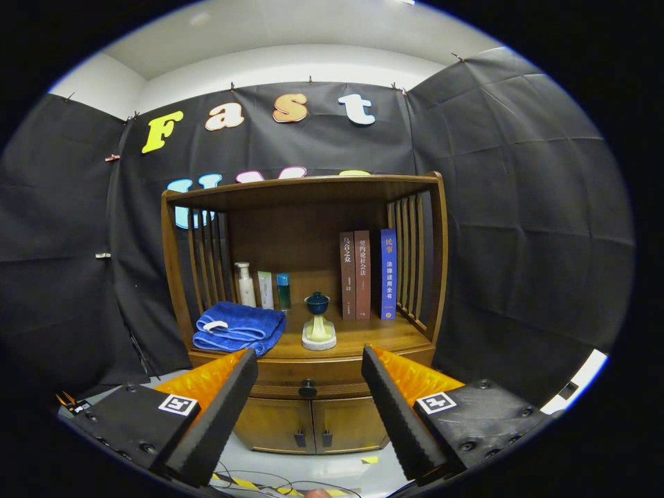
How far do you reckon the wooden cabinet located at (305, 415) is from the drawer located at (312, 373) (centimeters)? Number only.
14.0
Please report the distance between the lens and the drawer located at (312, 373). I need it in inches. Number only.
14.8
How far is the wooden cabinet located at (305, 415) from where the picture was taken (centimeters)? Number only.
36.2
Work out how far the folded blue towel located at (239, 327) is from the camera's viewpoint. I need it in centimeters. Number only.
42.0
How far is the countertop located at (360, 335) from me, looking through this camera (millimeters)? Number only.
483
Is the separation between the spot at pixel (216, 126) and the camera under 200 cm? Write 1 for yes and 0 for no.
1
